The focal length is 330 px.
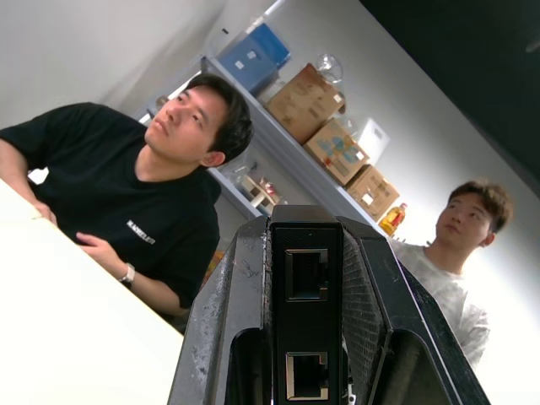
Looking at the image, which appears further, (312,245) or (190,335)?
(312,245)

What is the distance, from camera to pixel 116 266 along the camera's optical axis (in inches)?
30.14

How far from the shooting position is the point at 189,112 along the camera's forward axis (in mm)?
768

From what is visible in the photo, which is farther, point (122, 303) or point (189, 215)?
point (189, 215)

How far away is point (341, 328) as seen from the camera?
0.088 metres

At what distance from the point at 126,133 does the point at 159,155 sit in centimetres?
12.8

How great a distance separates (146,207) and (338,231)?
2.646 ft

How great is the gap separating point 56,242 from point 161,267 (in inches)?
13.22

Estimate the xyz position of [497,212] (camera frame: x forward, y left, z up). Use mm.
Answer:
(1090, -751, -32)

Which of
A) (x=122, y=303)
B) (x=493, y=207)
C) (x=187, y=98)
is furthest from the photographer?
(x=493, y=207)

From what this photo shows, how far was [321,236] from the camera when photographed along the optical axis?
87 millimetres

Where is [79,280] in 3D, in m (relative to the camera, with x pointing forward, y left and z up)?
(0.505, 0.293, -0.120)

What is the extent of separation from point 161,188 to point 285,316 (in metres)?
0.807

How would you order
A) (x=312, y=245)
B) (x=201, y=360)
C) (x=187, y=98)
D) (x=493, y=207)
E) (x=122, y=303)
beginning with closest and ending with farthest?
1. (x=201, y=360)
2. (x=312, y=245)
3. (x=122, y=303)
4. (x=187, y=98)
5. (x=493, y=207)

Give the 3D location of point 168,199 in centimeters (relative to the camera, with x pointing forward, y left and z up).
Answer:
(84.8, 26.1, 0.8)

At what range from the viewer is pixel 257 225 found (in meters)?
0.086

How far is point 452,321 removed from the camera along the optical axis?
42.89 inches

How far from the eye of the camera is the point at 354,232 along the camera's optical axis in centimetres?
8.2

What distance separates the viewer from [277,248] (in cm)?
8.7

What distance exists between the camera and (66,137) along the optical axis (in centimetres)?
81.4

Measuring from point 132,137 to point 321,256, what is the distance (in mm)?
869

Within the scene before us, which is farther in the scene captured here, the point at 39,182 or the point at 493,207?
the point at 493,207

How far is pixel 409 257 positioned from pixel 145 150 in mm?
952
